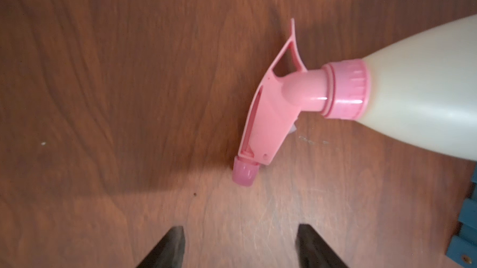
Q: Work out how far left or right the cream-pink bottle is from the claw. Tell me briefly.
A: Roughly 8.4 cm right for the cream-pink bottle.
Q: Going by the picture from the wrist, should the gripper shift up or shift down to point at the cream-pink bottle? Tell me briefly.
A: Direction: up.
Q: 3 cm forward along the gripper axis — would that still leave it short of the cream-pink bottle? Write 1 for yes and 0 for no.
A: 0
